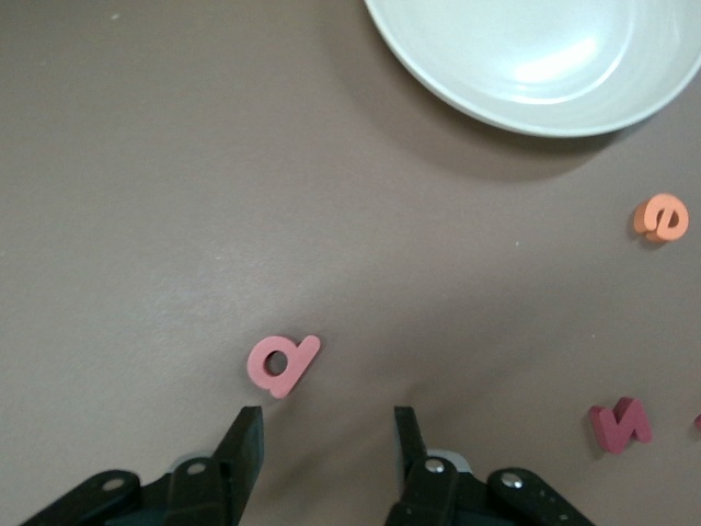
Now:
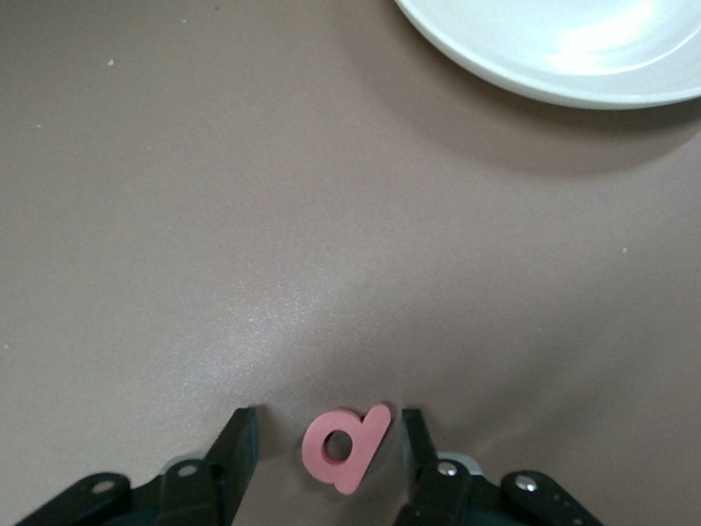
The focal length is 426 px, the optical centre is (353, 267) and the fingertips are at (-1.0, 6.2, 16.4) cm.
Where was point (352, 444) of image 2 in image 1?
[287, 362]
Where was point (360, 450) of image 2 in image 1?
[293, 367]
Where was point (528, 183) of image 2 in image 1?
[454, 181]
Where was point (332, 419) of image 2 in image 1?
[274, 342]
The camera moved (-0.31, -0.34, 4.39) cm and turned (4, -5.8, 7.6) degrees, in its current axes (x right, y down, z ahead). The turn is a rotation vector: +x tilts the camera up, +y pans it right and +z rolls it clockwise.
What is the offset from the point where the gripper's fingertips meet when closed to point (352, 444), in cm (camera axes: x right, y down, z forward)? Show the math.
In image 1: (287, 362)
Lens distortion: small
Corrected for the turn = (287, 362) rotated by (-4, 5.8, -7.6) degrees = (345, 398)
Disparity in y = 398 - 444 = -46 px
Pixels from centre = 398 - 267 = 131 px
Depth = (focal length * move down - pixels from centre * move ahead) / disparity = (426 * (-0.34) - 131 * 4.39) / (-46) = (-144.84 - 575.09) / (-46) = -719.93 / (-46) = 15.7 cm
Right of the camera = (x - centre x) * depth / focal length = (352 - 353) * 15.7 / 426 = 0.0 cm
Down from the camera = (y - centre y) * depth / focal length = (444 - 267) * 15.7 / 426 = 6.5 cm
Offset = (right, down, depth) - fingertips = (0.0, 6.5, 15.7) - (-1.0, 6.2, 16.4) = (1.0, 0.3, -0.7) cm
Would closing now pinch that exact spot? yes
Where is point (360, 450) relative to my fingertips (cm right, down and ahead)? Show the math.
In image 1: (293, 367)
Lens distortion: small
Corrected for the turn = (293, 367) rotated by (-4, 5.8, -7.6) degrees = (352, 402)
Disparity in y = 402 - 450 = -48 px
Pixels from centre = 402 - 267 = 135 px
Depth = (focal length * move down - pixels from centre * move ahead) / disparity = (426 * (-0.34) - 135 * 4.39) / (-48) = (-144.84 - 592.65) / (-48) = -737.49 / (-48) = 15.4 cm
Right of the camera = (x - centre x) * depth / focal length = (360 - 353) * 15.4 / 426 = 0.3 cm
Down from the camera = (y - centre y) * depth / focal length = (450 - 267) * 15.4 / 426 = 6.6 cm
Offset = (right, down, depth) - fingertips = (0.3, 6.6, 15.4) - (-1.0, 6.2, 16.4) = (1.3, 0.4, -1.0) cm
Would closing now pinch that exact spot? yes
